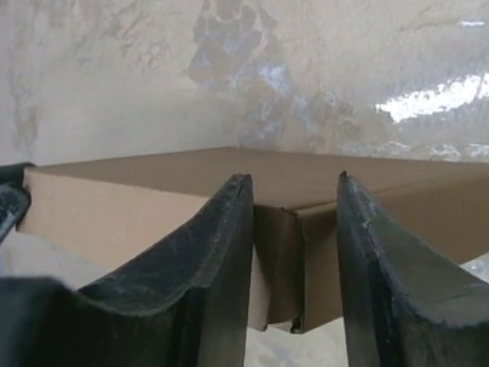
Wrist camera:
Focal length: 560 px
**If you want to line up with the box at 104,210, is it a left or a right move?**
Left

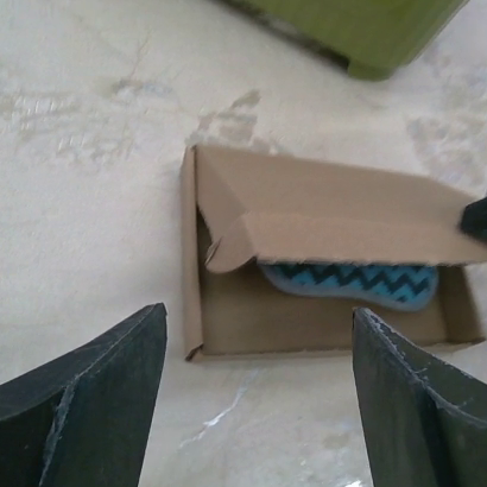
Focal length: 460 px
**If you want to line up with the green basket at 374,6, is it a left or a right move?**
Right

